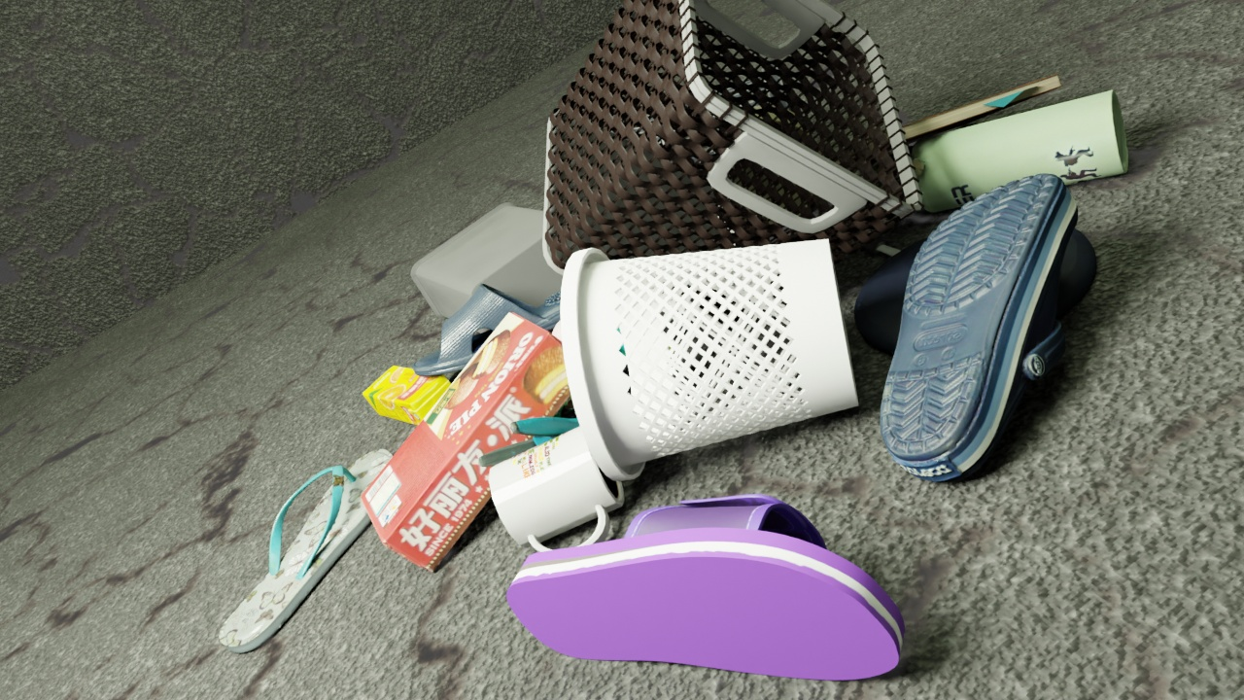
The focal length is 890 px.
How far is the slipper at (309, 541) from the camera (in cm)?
91.1
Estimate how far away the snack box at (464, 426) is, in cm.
83.7
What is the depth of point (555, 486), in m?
0.703
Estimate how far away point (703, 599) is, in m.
0.531
